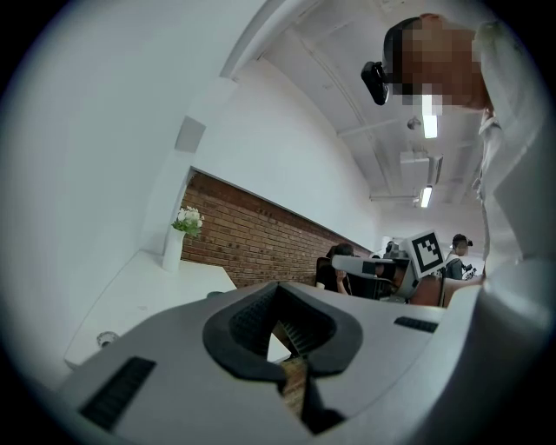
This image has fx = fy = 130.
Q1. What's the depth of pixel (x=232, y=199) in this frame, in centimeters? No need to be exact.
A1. 111 centimeters.

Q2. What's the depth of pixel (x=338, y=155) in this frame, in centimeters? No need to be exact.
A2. 187 centimeters.

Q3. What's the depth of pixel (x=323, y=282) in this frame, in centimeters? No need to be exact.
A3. 120 centimeters.

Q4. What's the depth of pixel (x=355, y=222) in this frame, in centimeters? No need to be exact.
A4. 246 centimeters.

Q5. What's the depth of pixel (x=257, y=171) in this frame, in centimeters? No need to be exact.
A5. 108 centimeters.

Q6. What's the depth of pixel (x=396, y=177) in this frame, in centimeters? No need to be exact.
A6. 251 centimeters.

